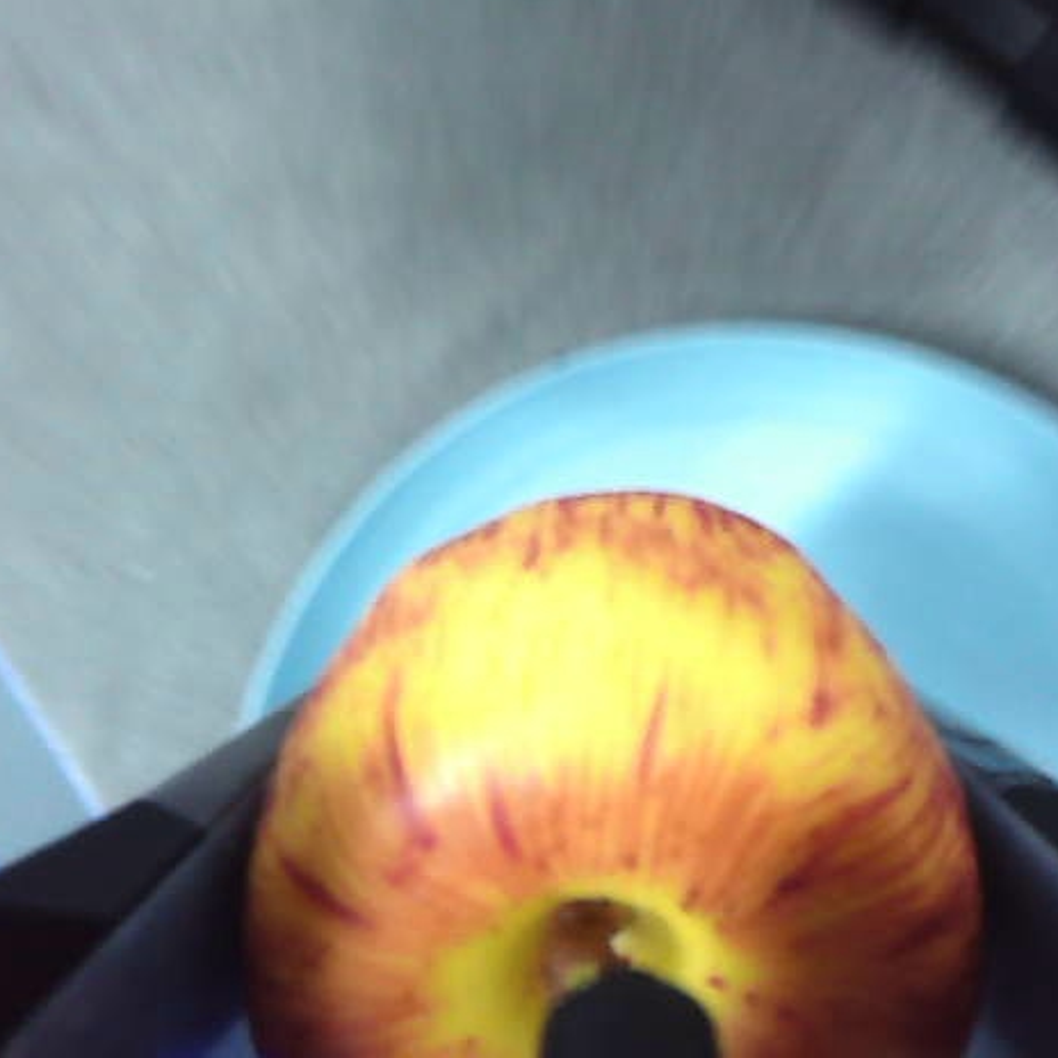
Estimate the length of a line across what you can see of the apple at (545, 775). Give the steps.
Real size ~ 5.9 cm
Opposite edges: (274, 775), (954, 775)
Size in the image = 954 - 274 = 680 px
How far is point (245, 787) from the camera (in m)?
0.098
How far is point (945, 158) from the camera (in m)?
0.226
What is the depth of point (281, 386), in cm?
25.2
